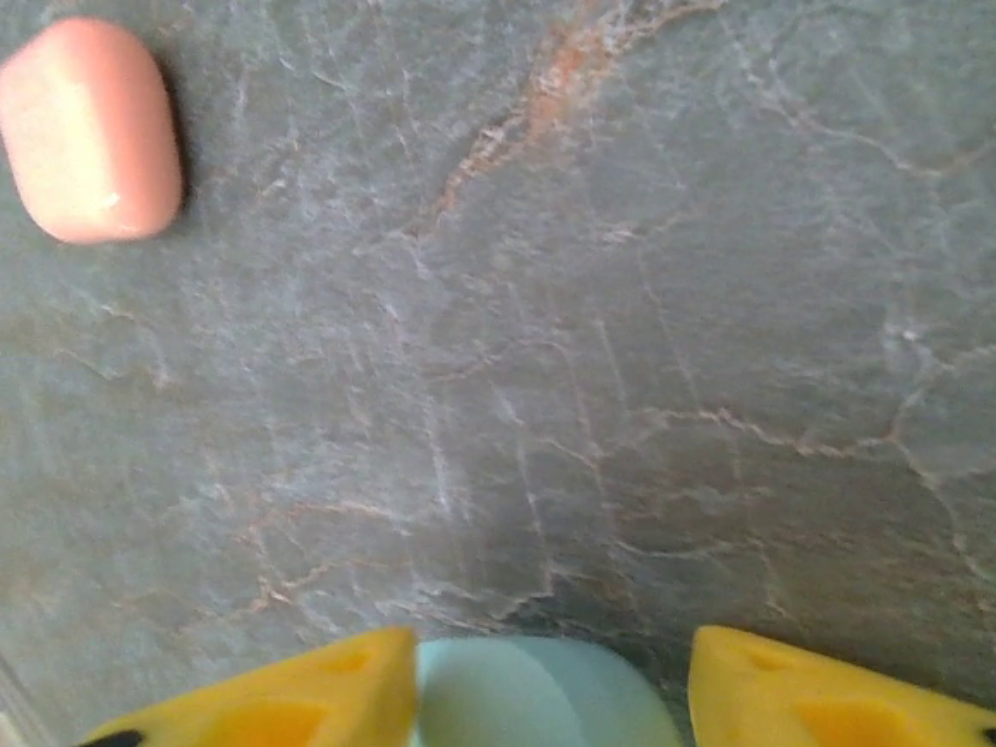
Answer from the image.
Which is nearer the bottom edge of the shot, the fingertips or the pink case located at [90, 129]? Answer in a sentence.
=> The fingertips are closer to the bottom edge than the pink case located at [90, 129].
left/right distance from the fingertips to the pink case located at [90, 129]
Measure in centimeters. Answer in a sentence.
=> To line the gripper up with the pink case located at [90, 129], it needs to move 9.6 cm to the left.
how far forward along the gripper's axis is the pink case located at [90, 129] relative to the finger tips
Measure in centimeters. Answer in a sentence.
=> The approach depth from the fingertips to the pink case located at [90, 129] is about 7.9 cm.
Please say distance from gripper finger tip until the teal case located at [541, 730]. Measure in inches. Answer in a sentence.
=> The gap from the gripper tips to the teal case located at [541, 730] is around 0.4 in.
